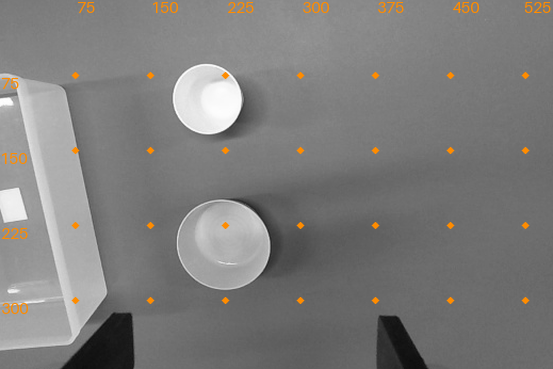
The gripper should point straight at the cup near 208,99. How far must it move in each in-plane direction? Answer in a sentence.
Shift it 86 mm to the left and 114 mm up.
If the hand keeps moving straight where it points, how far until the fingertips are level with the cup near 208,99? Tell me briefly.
372 mm more.
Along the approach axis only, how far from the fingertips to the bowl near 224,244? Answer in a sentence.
The bowl near 224,244 is 401 mm ahead.
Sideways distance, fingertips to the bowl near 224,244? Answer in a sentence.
It's 72 mm to the left.
